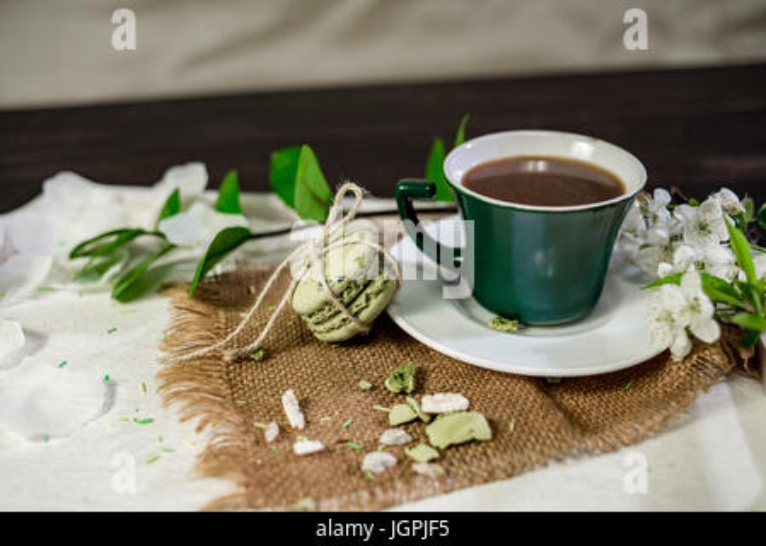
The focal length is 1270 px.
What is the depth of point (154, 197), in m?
0.720
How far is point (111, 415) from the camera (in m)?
0.554
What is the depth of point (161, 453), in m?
0.532
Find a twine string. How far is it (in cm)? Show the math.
Position in the image: (316, 265)
Opposite edges: (178, 359), (362, 200)
Size in the image = √((362 - 178)² + (359 - 200)²) = 243 px
Actual size ≈ 11.1 cm
Distance from the camera = focal length · actual size / size in the image = 1270 · 11.1 / 243 = 58.0 cm
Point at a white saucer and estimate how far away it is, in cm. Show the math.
Position in the image: (531, 343)
Opposite edges: (391, 302), (661, 350)
Size in the image = √((661 - 391)² + (350 - 302)²) = 274 px
Actual size ≈ 12.3 cm
Distance from the camera = focal length · actual size / size in the image = 1270 · 12.3 / 274 = 57.0 cm
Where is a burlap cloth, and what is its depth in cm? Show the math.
Position in the image: (371, 359)
Opposite edges: (166, 400), (719, 379)
Size in the image = √((719 - 166)² + (400 - 379)²) = 553 px
Actual size ≈ 24.0 cm
Distance from the camera = focal length · actual size / size in the image = 1270 · 24.0 / 553 = 55.1 cm
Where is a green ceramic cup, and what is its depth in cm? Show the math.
Position in the image: (526, 234)
Opposite edges: (403, 222), (616, 234)
Size in the image = √((616 - 403)² + (234 - 222)²) = 213 px
Actual size ≈ 9.7 cm
Distance from the camera = focal length · actual size / size in the image = 1270 · 9.7 / 213 = 57.8 cm
